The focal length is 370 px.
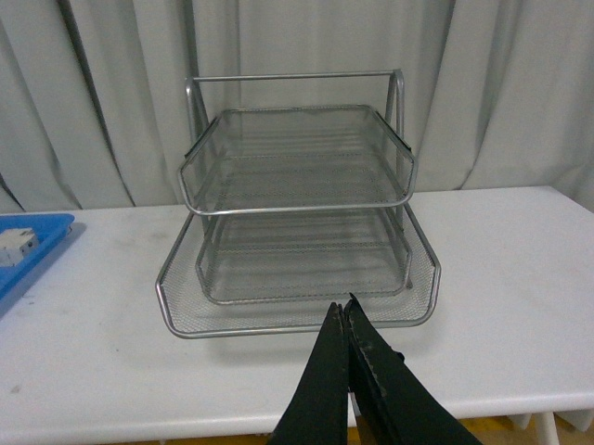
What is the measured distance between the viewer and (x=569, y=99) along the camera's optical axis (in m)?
0.657

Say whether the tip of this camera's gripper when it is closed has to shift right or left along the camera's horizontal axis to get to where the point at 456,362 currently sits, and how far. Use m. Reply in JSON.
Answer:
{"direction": "right", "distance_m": 0.170}

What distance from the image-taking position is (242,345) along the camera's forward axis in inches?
17.46

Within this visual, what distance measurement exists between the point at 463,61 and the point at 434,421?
68.5cm

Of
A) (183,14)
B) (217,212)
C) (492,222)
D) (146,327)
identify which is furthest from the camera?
(492,222)

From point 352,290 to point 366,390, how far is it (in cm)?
44.2

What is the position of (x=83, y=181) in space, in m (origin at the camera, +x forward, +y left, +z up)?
(0.716, 0.419, 0.089)

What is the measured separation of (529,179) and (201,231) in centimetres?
66.9

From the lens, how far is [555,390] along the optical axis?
375 mm

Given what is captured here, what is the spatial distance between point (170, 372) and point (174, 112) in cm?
42.4

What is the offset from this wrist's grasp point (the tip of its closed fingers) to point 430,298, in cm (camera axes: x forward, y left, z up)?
(23.3, -11.2, -4.2)

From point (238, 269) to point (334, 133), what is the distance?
1.078 ft

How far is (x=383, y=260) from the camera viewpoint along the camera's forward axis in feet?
1.840

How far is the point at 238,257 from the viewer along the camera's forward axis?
23.09 inches

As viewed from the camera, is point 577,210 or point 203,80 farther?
point 577,210

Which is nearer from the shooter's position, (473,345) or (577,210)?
(473,345)

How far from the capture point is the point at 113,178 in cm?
71.8

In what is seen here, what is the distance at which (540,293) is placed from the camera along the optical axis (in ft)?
1.648

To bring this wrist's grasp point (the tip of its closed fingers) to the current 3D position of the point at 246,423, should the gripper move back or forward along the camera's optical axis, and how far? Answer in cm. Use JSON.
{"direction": "forward", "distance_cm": 25.9}

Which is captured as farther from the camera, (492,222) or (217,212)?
(492,222)

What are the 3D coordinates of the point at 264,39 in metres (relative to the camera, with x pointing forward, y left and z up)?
(0.596, 0.053, 0.304)

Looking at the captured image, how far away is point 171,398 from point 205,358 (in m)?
0.057

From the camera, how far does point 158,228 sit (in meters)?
0.686

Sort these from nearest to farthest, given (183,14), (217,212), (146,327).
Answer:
(217,212) → (146,327) → (183,14)

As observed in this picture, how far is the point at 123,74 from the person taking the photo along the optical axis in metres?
0.608

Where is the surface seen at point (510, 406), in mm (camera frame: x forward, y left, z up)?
(366, -213, -180)

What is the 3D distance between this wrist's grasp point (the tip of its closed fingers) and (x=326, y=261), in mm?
472
